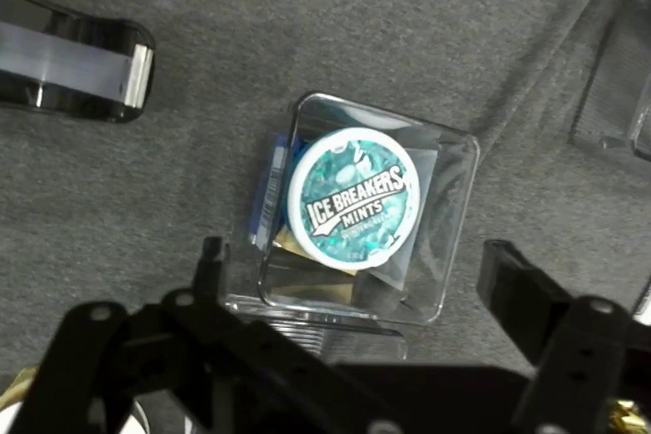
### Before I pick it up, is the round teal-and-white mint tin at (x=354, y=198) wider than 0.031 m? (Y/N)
Y.

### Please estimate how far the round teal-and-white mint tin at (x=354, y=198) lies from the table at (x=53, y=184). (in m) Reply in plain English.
Roughly 0.163 m.

